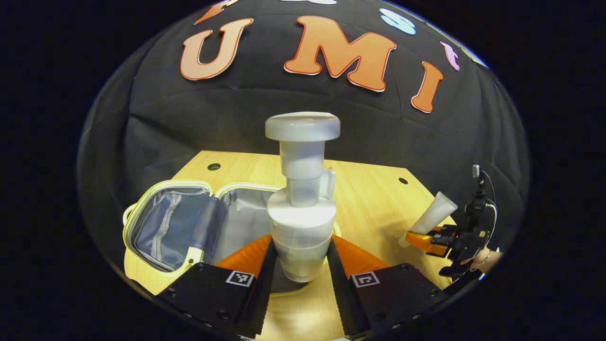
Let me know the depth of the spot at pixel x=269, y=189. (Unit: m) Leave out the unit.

0.394

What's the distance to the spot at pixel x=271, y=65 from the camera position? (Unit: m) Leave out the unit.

0.347

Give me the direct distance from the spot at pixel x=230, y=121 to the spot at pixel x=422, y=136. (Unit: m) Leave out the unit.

0.867

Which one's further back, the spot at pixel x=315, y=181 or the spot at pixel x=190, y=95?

spot at pixel x=190, y=95

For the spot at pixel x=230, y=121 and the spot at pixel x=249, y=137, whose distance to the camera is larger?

spot at pixel x=249, y=137

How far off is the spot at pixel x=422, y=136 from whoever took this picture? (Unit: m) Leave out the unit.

0.558

